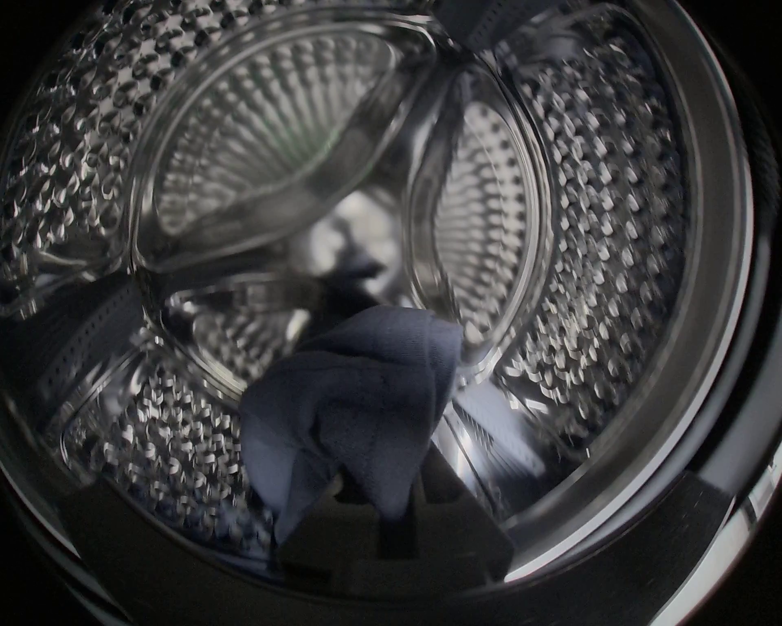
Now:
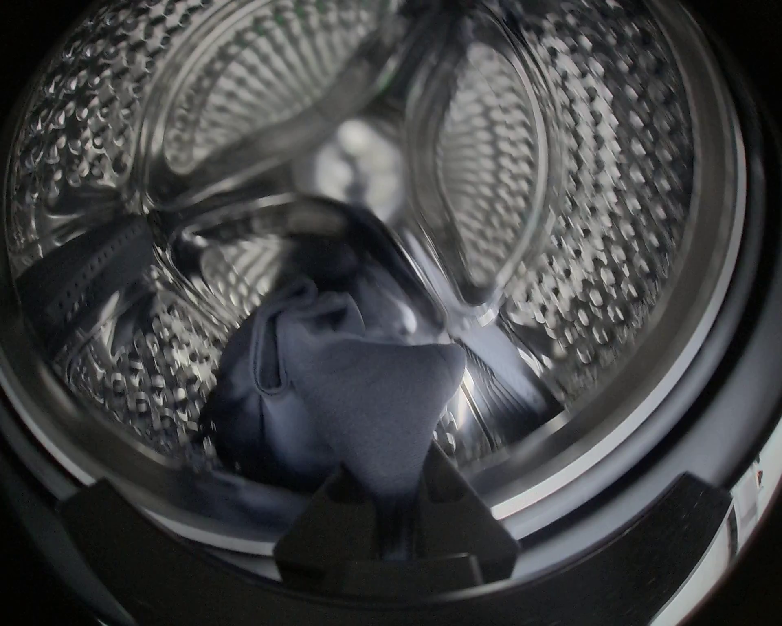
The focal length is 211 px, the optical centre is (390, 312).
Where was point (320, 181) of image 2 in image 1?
[316, 255]
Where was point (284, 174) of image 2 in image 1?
[281, 247]
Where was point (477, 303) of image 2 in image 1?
[472, 362]
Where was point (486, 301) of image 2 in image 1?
[481, 360]
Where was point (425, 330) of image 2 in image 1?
hidden
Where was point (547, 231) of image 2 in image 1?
[539, 291]
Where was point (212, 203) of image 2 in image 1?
[206, 268]
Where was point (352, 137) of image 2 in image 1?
[350, 212]
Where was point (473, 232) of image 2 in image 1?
[468, 295]
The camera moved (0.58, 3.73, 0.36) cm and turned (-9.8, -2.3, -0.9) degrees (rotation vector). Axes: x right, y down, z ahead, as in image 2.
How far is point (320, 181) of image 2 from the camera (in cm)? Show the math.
Same point in image 1: (316, 255)
Lens distortion: too large to triangulate
Depth ≈ 17.0 cm
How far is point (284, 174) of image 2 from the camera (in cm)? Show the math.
Same point in image 1: (281, 247)
Lens distortion: too large to triangulate
Depth ≈ 15.9 cm
